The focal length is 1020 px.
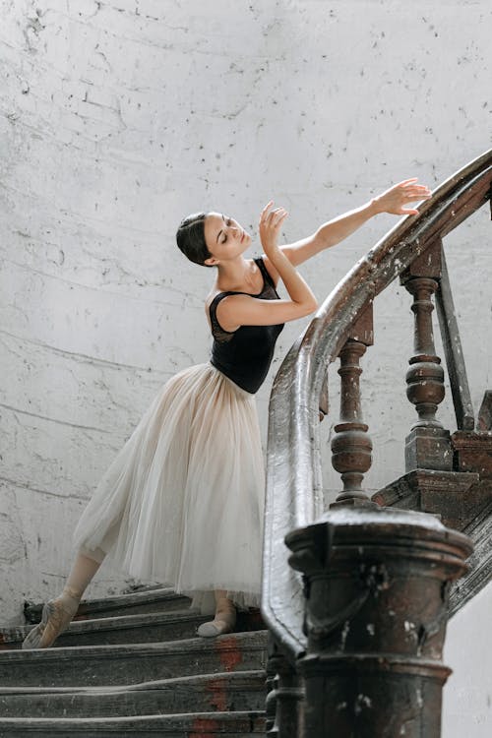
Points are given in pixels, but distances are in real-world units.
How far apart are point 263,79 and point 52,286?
166 cm

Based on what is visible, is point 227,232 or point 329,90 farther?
point 329,90

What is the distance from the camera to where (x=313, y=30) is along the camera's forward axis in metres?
5.50

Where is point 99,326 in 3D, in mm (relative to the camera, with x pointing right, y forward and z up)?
(-718, 5004, 210)

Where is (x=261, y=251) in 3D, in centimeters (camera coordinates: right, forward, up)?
(8, 525, 61)

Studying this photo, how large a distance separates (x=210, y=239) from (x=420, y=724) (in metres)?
2.22

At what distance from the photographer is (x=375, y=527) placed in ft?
3.57

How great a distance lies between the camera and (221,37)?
5477 millimetres

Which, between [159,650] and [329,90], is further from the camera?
[329,90]

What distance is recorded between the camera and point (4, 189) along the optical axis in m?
4.79

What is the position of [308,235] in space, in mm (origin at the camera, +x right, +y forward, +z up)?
(323, 5270, 690)

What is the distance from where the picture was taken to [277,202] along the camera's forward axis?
5371 mm

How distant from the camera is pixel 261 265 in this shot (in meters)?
3.29

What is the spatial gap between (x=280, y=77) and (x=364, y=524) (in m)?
4.71

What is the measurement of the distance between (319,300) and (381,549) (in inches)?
163

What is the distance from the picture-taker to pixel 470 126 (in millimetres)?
5270

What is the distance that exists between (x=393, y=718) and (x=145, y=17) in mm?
4886

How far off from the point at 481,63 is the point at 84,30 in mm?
2056

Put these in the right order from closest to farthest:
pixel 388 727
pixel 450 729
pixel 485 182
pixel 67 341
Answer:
1. pixel 388 727
2. pixel 450 729
3. pixel 485 182
4. pixel 67 341

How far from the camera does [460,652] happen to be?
8.59 ft

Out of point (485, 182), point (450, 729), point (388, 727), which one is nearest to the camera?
point (388, 727)

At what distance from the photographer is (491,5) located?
5.36 meters

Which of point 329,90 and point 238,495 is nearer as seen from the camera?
point 238,495
